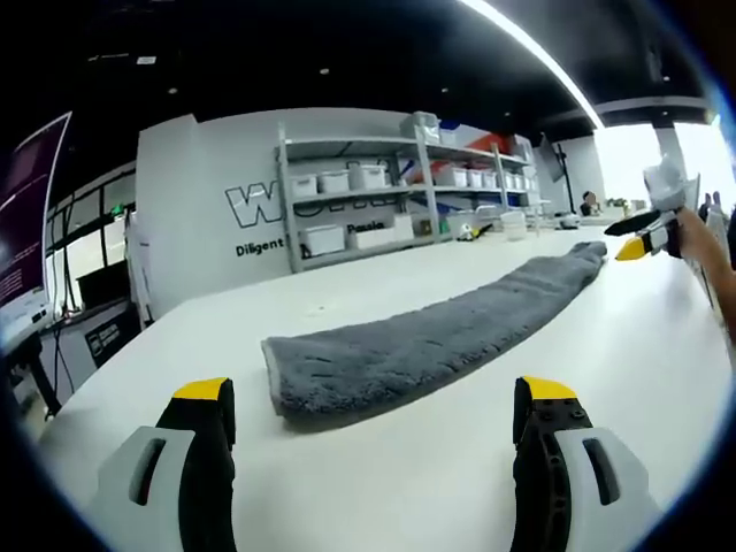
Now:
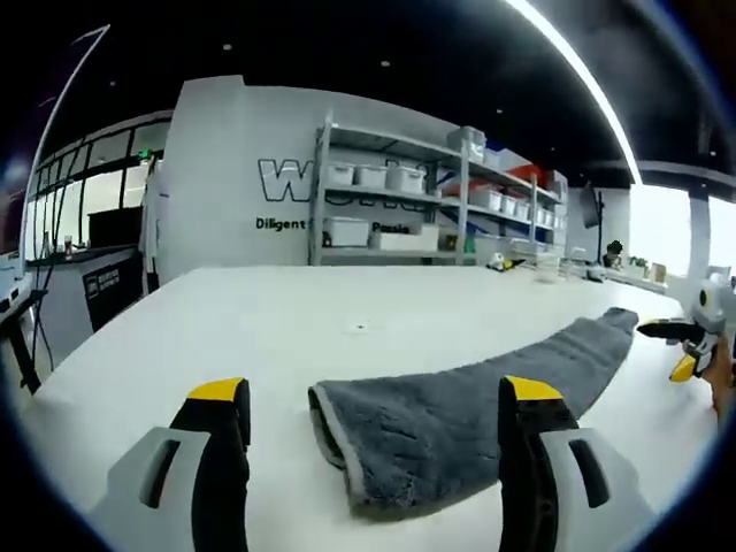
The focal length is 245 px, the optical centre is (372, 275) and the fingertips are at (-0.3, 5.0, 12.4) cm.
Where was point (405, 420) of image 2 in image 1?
[329, 352]
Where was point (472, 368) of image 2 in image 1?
[405, 315]
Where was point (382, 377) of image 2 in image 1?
[321, 331]
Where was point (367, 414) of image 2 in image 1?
[298, 351]
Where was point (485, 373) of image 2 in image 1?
[416, 316]
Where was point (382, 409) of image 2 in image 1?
[310, 347]
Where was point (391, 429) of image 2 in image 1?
[312, 358]
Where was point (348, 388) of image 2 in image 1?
[289, 339]
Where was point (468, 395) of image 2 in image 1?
[393, 332]
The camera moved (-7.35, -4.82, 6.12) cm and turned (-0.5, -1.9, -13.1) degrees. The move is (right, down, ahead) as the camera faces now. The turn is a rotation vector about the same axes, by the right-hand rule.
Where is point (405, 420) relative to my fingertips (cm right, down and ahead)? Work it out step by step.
Match in image 1: (329, 352)
Lens distortion: too large to triangulate
Depth by eye ≈ 15.7 cm
Right of the camera ≈ 2.4 cm
Down from the camera ≈ 10.8 cm
From the fingertips = (right, down, depth) − fingertips = (2.4, 10.8, 15.7) − (-0.3, 5.0, 12.4) = (2.7, 5.8, 3.3) cm
Between the fingers? no
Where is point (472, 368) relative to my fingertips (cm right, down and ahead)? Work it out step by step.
Match in image 1: (405, 315)
Lens distortion: too large to triangulate
Depth by eye ≈ 25.0 cm
Right of the camera ≈ 11.4 cm
Down from the camera ≈ 10.7 cm
From the fingertips = (right, down, depth) − fingertips = (11.4, 10.7, 25.0) − (-0.3, 5.0, 12.4) = (11.7, 5.7, 12.6) cm
Between the fingers? no
